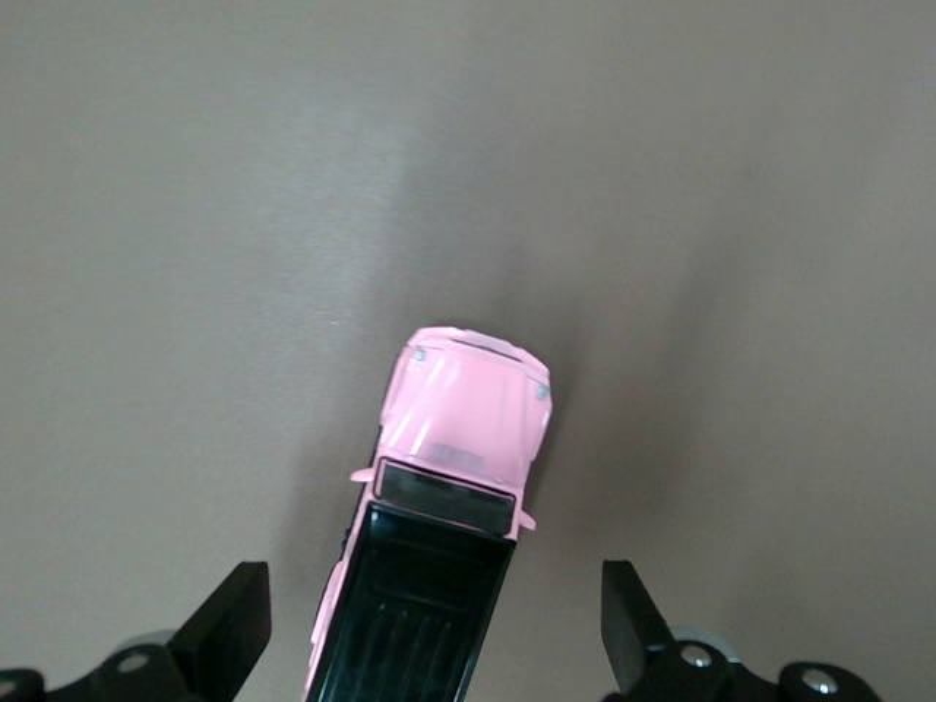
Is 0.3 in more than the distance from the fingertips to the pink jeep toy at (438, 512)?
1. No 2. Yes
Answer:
1
